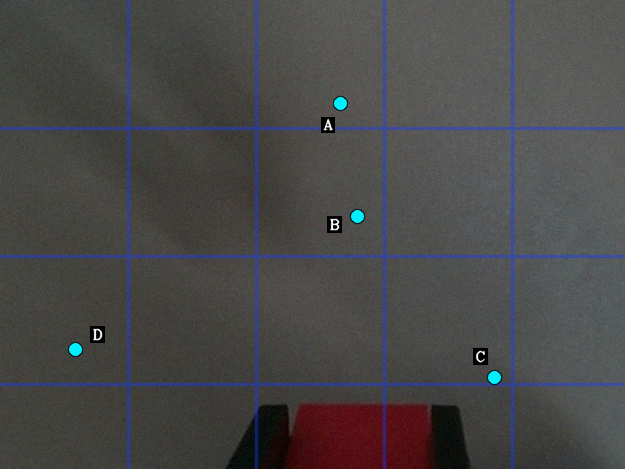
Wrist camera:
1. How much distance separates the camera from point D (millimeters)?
267
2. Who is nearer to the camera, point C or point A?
point A
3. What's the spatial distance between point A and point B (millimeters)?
45
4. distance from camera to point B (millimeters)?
248
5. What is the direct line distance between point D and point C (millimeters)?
179
